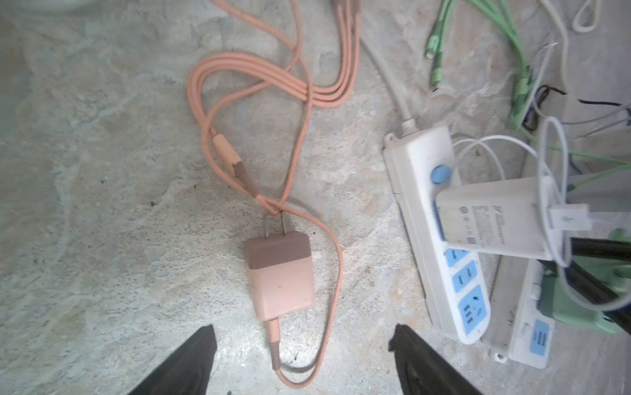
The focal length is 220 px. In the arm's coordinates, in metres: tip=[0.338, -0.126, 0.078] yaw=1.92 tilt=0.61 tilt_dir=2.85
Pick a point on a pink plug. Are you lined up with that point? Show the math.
Pink plug: pixel (279, 273)
Spot straight below the gripper: (273, 297)
Offset right in the image: about 0.004 m
Offset up in the image: about 0.013 m
Image right, in the arm's axes = (cos(yaw), sin(yaw)) = (cos(1.92), sin(1.92)) = (-0.342, 0.940)
Image up, in the arm's axes = (-sin(yaw), cos(yaw)) = (-0.940, -0.342)
Move = offset right * image right + offset up * image up = 0.004 * (-0.342, 0.940) + 0.013 * (-0.940, -0.342) = (-0.014, -0.001) m
Target = tip + move = (0.338, -0.126) + (-0.014, -0.001) = (0.324, -0.127) m
Distance to move = sqrt((-0.014)^2 + (-0.001)^2) = 0.014 m
Lined up (within 0.02 m)? 0.014 < 0.02, so yes
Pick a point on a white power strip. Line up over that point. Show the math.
White power strip: pixel (444, 273)
Spot straight below the gripper: (273, 297)
Offset right in the image: about 0.151 m
Offset up in the image: about -0.001 m
Image right, in the arm's axes = (cos(yaw), sin(yaw)) = (cos(1.92), sin(1.92)) = (-0.342, 0.940)
Image up, in the arm's axes = (-sin(yaw), cos(yaw)) = (-0.940, -0.342)
Move = offset right * image right + offset up * image up = 0.151 * (-0.342, 0.940) + (-0.001) * (-0.940, -0.342) = (-0.051, 0.142) m
Target = tip + move = (0.338, -0.126) + (-0.051, 0.142) = (0.287, 0.016) m
Distance to move = sqrt((-0.051)^2 + 0.142^2) = 0.151 m
Lined up before the move (within 0.02 m)? 0.151 >= 0.02, so no
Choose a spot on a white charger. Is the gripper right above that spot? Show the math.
White charger: pixel (495, 219)
Spot straight below the gripper: (273, 297)
Offset right in the image: about 0.136 m
Offset up in the image: about 0.045 m
Image right, in the arm's axes = (cos(yaw), sin(yaw)) = (cos(1.92), sin(1.92)) = (-0.342, 0.940)
Image up, in the arm's axes = (-sin(yaw), cos(yaw)) = (-0.940, -0.342)
Move = offset right * image right + offset up * image up = 0.136 * (-0.342, 0.940) + 0.045 * (-0.940, -0.342) = (-0.089, 0.112) m
Target = tip + move = (0.338, -0.126) + (-0.089, 0.112) = (0.249, -0.014) m
Distance to move = sqrt((-0.089)^2 + 0.112^2) = 0.143 m
Lined up (within 0.02 m)? 0.143 >= 0.02, so no
